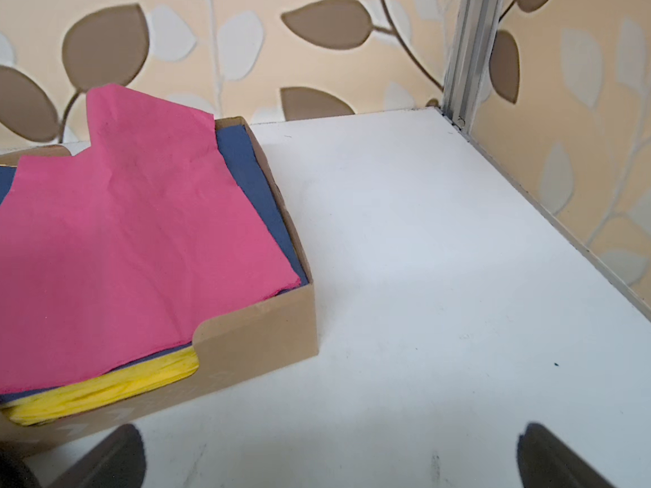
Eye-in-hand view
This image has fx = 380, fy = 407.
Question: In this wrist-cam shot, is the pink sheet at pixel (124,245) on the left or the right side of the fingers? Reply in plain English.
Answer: From what I can see, left.

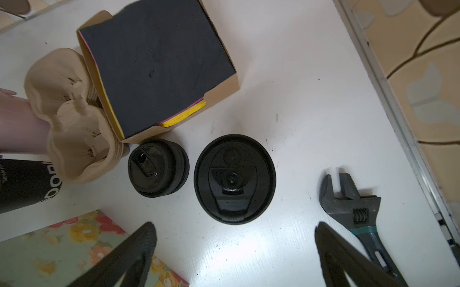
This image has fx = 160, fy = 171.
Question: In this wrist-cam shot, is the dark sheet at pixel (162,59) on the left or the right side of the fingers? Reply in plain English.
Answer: From what I can see, left.

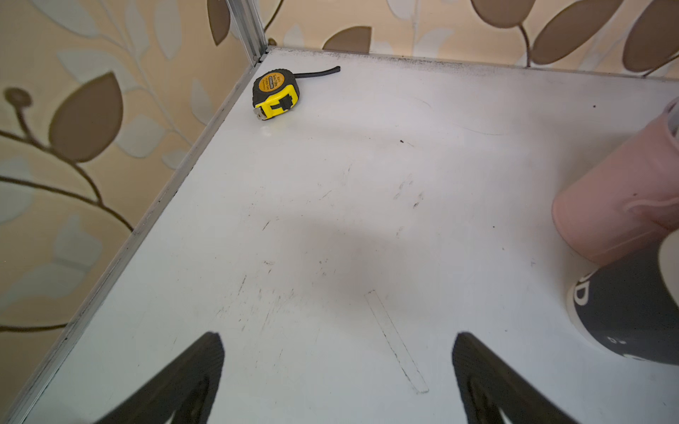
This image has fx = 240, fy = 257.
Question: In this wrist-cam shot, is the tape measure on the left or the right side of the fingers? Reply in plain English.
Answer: From what I can see, left.

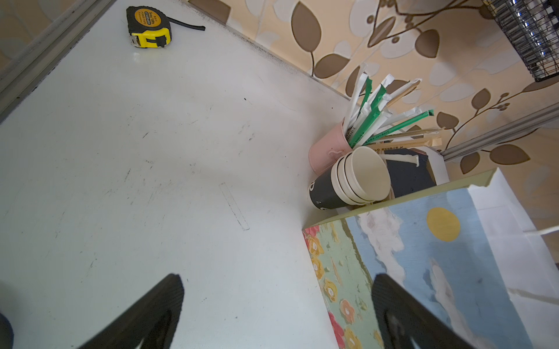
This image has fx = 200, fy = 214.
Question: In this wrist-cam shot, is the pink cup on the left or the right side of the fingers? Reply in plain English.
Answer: From what I can see, right.

